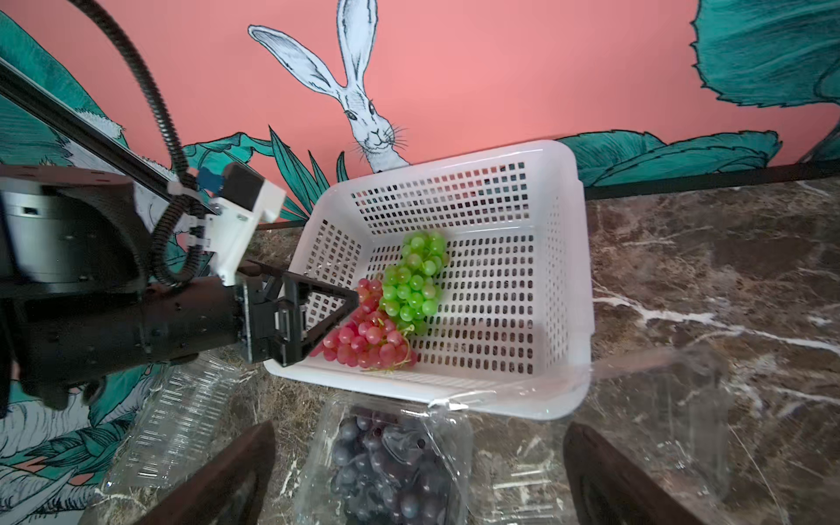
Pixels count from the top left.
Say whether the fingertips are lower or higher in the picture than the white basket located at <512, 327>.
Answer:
The fingertips are lower in the picture.
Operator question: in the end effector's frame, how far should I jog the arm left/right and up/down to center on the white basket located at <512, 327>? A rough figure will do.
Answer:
Shift 11 centimeters to the right and 13 centimeters down.
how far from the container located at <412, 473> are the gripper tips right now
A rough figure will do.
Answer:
Around 21 centimeters, I'd say.
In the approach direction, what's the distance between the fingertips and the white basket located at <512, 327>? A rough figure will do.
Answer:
Roughly 23 centimeters.
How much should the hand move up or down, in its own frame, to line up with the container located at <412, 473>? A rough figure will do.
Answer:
The up/down move of the end effector in its own frame that lines it up with the container located at <412, 473> is 18 centimeters down.
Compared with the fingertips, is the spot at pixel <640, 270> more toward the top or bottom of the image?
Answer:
The spot at pixel <640, 270> is closer to the top edge than the fingertips.
